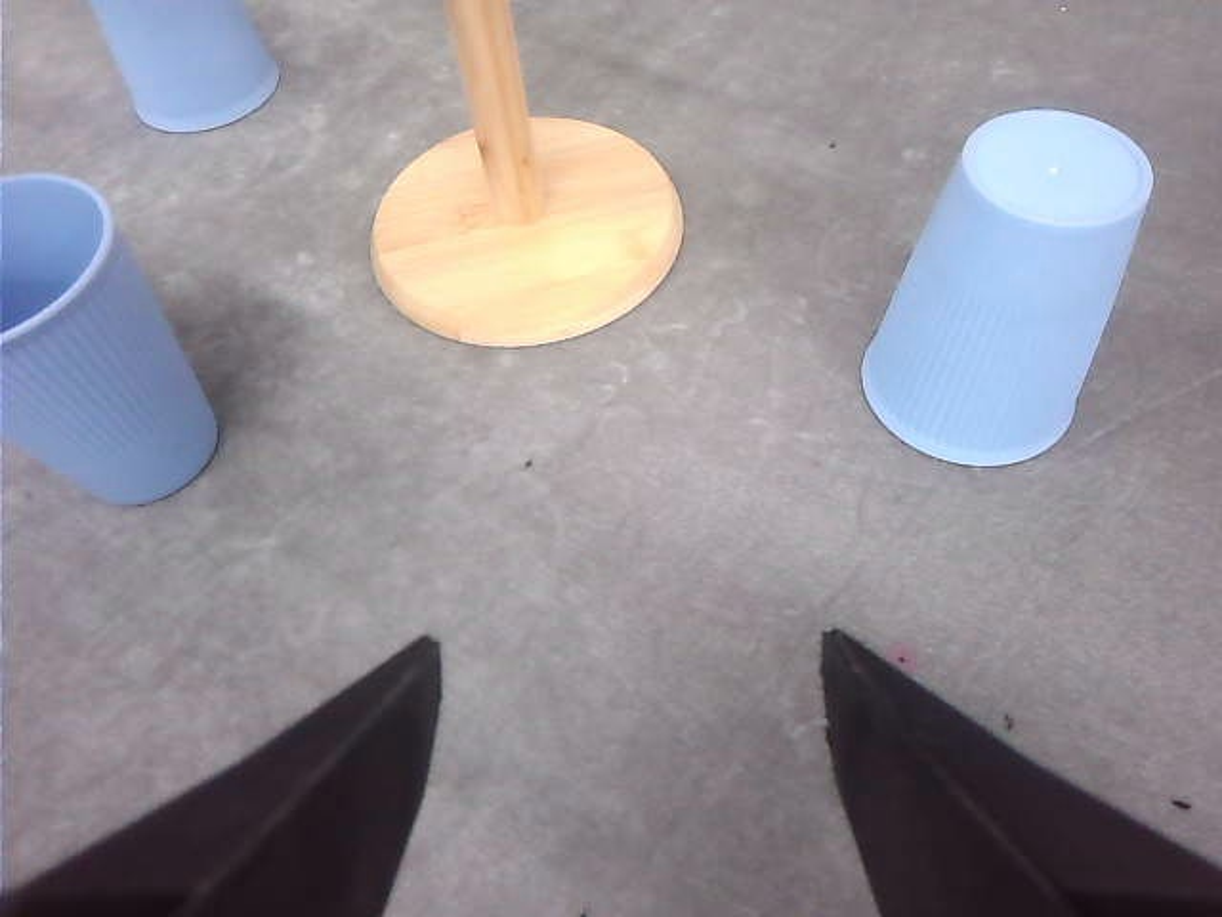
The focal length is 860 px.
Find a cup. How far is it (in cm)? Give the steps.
Position in the image: (982, 348)
Edges: (936, 455), (1093, 120)
Apparent span = sqrt((1093 - 936)^2 + (455 - 120)^2) = 370 px
Real span ≈ 12.5 cm
Distance from the camera = focal length * real span / apparent span = 860 * 12.5 / 370 = 29.1 cm
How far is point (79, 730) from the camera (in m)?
0.298
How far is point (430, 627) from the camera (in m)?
0.311
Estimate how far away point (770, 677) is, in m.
0.294
